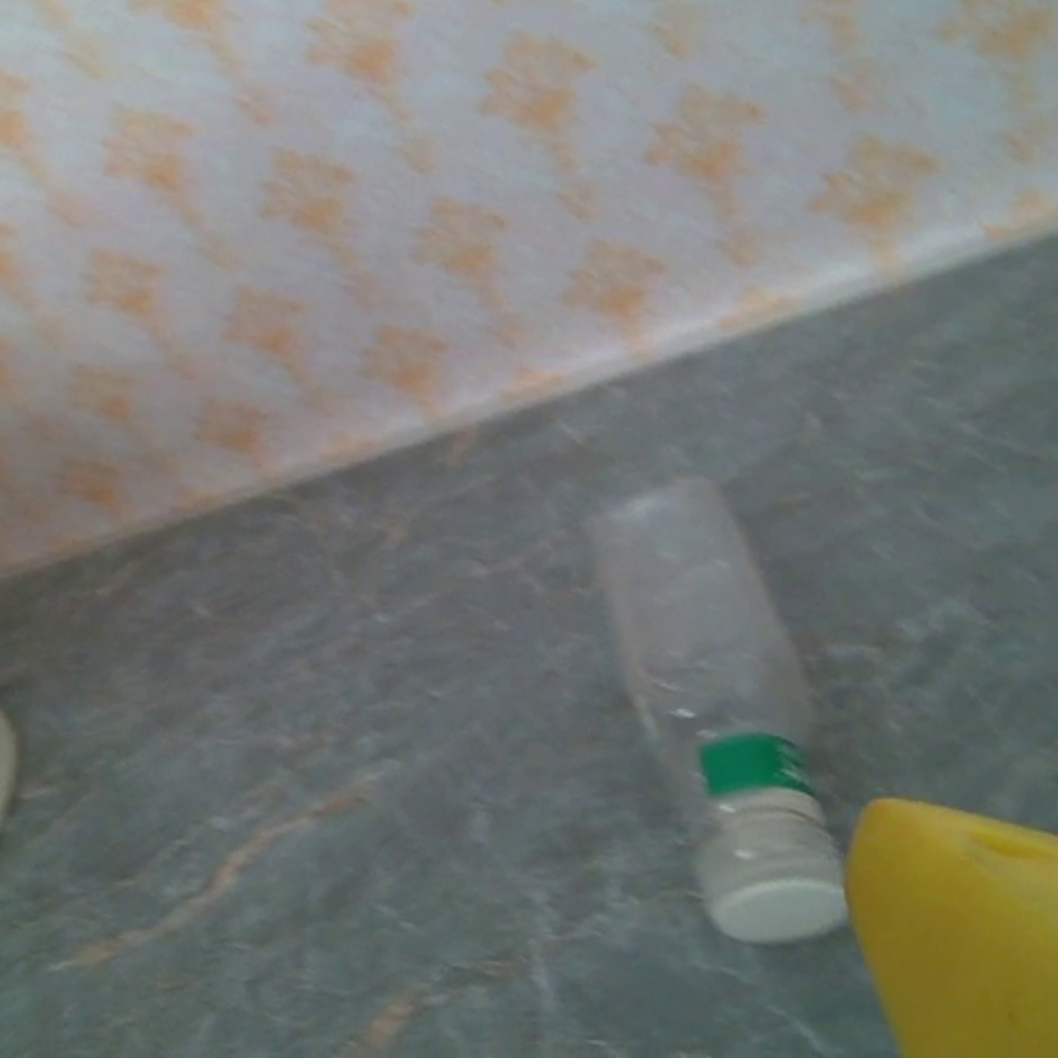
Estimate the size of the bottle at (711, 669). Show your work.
True span ≈ 16.1 cm
Edge pixels: (650, 495), (805, 936)
Span in the image = √((805 - 650)² + (936 - 495)²) = 467 px
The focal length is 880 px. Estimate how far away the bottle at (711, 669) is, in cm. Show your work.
Depth = focal length · true span / span in the image = 880 · 16.1 / 467 = 30.3 cm
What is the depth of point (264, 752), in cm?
43.9
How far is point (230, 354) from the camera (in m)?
0.595
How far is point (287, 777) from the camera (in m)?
0.421
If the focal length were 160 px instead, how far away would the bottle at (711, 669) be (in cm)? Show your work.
Depth = focal length · true span / span in the image = 160 · 16.1 / 467 = 5.5 cm
